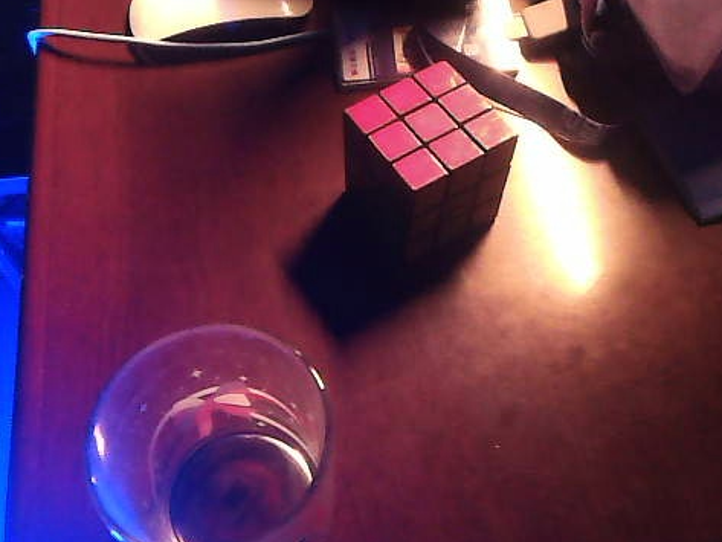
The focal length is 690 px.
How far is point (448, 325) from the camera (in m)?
0.33
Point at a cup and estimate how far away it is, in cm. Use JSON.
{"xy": [209, 443], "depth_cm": 29.6}
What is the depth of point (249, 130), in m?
0.40
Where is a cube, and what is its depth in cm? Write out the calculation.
Position in the image: (426, 145)
Edges: (391, 86), (469, 234)
Size in the image = √((469 − 391)² + (234 − 86)²) = 167 px
Real size ≈ 8.2 cm
Distance = focal length × real size / size in the image = 690 × 8.2 / 167 = 33.9 cm
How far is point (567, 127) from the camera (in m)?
0.38
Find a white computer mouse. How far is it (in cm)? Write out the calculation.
Position in the image: (165, 12)
Edges: (128, 13), (307, 13)
Size in the image = 307 − 128 = 179 px
Real size ≈ 11.1 cm
Distance = focal length × real size / size in the image = 690 × 11.1 / 179 = 42.8 cm
